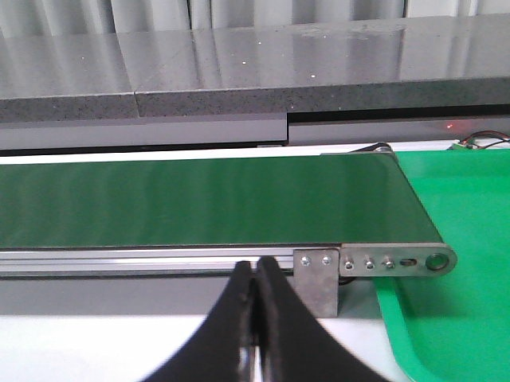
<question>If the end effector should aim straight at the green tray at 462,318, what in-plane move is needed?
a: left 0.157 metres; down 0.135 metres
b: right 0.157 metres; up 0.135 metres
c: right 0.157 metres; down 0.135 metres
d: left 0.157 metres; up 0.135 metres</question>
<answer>c</answer>
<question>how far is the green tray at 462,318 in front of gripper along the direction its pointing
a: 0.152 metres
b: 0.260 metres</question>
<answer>a</answer>
